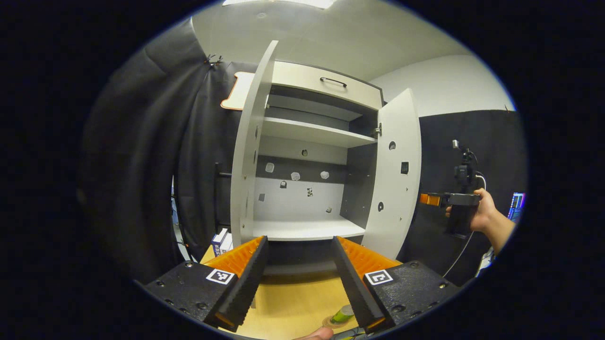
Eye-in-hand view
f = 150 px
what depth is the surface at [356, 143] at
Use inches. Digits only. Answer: 26.4
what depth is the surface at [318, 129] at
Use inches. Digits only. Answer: 20.8
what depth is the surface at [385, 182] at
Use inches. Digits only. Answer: 19.2
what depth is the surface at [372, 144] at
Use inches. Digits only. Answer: 23.6
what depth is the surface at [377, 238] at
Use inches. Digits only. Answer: 18.3
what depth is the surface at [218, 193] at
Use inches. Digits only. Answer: 28.2
